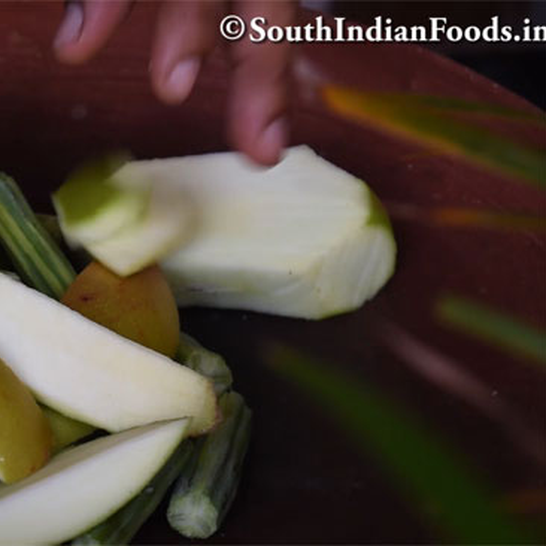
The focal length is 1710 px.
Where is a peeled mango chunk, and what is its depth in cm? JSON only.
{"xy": [272, 233], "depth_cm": 57.5}
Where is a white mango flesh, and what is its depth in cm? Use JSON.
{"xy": [75, 355], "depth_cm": 52.7}
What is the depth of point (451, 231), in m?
0.604
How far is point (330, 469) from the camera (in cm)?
55.8
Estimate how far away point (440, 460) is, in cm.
55.0
